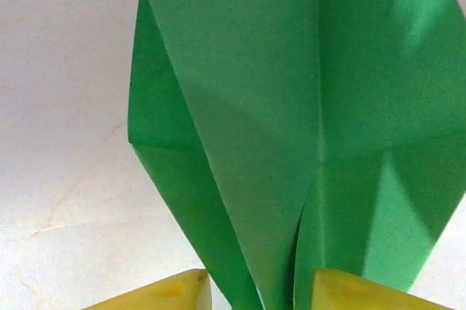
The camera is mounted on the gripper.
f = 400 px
Please give the horizontal and the vertical move that line up the jaws with the paper plane seen at (335, 79).

0.018 m right / 0.043 m up

